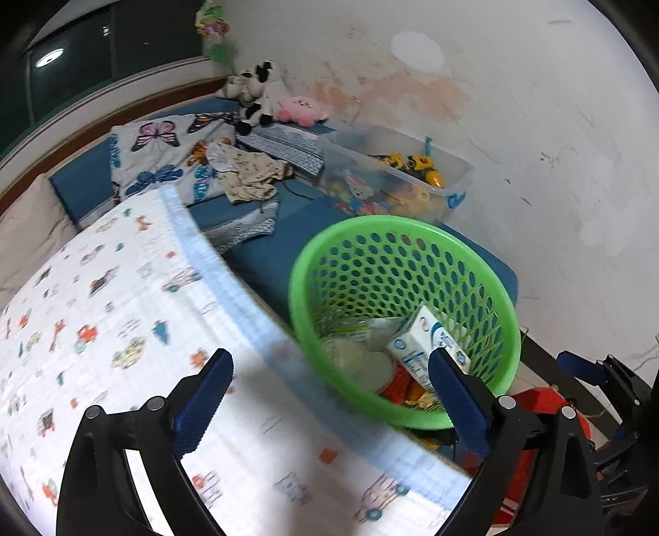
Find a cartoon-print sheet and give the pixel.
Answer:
(103, 309)

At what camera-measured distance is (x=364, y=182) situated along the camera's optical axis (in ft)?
2.257

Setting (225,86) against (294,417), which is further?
(225,86)

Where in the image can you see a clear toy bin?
[396,182]

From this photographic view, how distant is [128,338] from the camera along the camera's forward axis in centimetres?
20.0

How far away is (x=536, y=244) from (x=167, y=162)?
1.410m

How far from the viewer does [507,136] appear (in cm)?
53.0

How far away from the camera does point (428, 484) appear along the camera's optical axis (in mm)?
140

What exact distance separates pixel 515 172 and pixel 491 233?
24.7 centimetres

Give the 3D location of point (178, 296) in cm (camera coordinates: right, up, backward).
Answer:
(-16.1, -1.7, -23.9)

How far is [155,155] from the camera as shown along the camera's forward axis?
2.460ft

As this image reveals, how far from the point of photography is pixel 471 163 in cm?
67.3

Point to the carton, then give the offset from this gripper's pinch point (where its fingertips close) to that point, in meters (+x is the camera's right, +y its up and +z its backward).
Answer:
(428,338), offset (0.113, -0.031, -0.135)

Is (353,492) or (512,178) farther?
(512,178)

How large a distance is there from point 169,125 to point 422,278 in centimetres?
109.9

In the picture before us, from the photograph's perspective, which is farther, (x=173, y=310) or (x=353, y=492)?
(x=173, y=310)

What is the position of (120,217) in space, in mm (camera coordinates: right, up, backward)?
(-371, 111, -328)

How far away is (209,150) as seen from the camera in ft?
2.837

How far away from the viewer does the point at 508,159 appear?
0.570 meters

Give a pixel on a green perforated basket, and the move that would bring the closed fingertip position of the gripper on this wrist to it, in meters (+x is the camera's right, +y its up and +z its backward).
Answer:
(486, 268), offset (0.214, 0.051, -0.166)

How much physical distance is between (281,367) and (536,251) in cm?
88.7
